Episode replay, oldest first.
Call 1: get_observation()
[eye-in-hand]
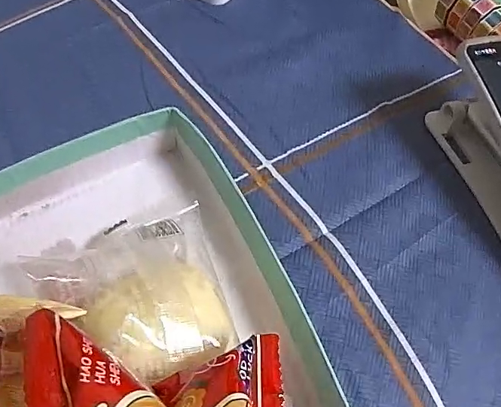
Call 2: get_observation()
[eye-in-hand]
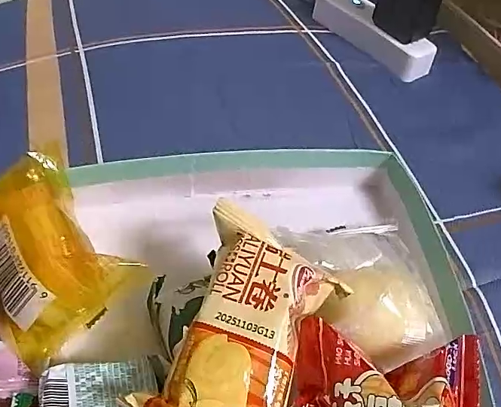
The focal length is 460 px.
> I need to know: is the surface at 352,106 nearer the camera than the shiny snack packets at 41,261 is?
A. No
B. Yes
A.
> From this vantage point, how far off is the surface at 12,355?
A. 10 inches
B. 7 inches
B.
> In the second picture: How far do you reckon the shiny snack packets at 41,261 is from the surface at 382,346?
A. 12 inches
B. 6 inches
B.
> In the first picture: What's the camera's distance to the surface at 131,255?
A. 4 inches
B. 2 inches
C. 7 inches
C.
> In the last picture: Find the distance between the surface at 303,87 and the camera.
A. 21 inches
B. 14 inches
B.
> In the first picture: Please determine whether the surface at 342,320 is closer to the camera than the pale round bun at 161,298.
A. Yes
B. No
B.
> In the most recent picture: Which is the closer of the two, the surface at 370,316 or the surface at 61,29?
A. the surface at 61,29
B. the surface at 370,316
B.
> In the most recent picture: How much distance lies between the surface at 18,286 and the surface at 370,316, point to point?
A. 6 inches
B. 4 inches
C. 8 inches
A.
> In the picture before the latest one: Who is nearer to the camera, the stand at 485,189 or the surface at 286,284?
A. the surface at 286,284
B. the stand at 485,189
A.
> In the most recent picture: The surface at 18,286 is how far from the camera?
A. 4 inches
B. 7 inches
B.
